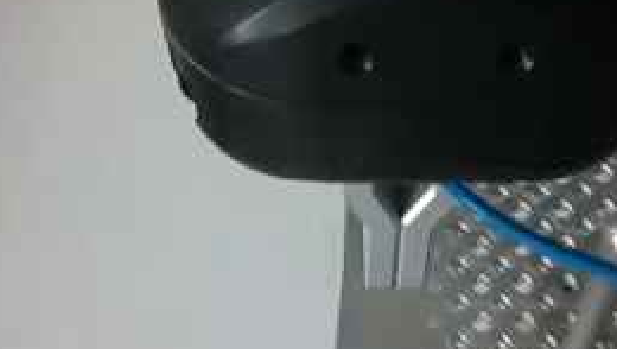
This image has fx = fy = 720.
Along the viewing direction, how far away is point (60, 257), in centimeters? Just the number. 41.7
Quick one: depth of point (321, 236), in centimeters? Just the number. 38.6
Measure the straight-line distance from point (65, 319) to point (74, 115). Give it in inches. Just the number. 5.4
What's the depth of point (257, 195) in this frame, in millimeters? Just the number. 409
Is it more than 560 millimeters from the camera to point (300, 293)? nope
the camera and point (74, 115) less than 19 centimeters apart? nope
